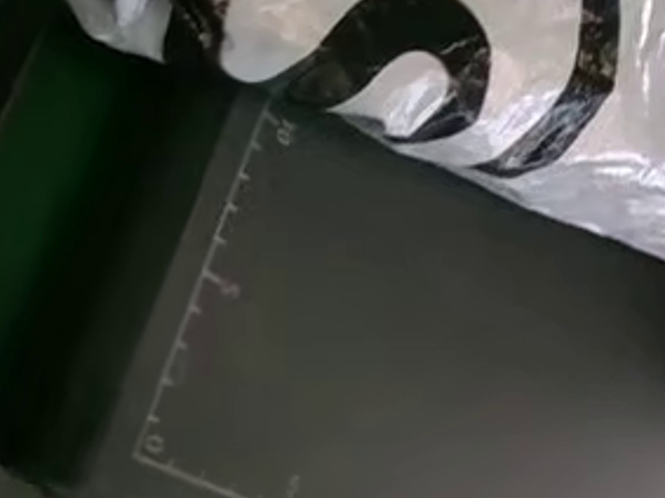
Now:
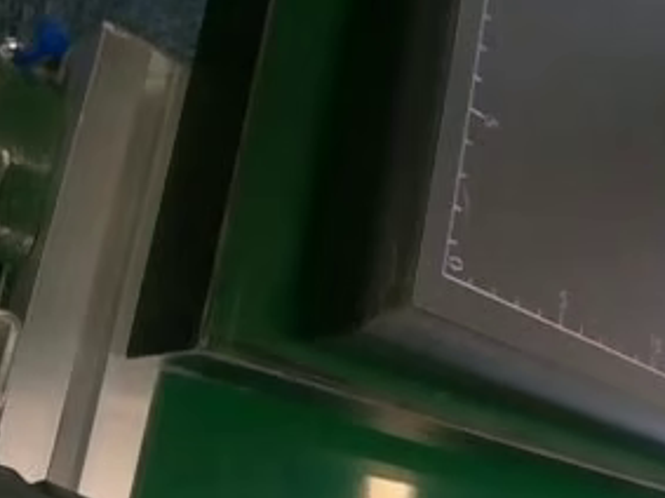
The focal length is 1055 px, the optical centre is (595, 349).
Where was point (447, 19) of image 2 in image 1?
[196, 183]
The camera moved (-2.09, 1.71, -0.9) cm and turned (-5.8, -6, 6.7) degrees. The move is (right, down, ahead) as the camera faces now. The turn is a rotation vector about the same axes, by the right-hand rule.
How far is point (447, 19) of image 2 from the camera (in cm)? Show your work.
Same point in image 1: (196, 183)
Lens distortion: small
Without the rotation = (196, 183) rotated by (5.8, 6, -6.7) degrees = (289, 120)
Shift in x = 289 − 447 = -158 px
Pixels from centre = 289 − 595 = -306 px
Depth = (focal length × move right − pixels from centre × move ahead) ÷ shift = (1055 × (-2.09) − (-306) × (-0.9)) ÷ (-158) = (-2204.95 − 275.4) ÷ (-158) = -2480.35 ÷ (-158) = 15.7 cm
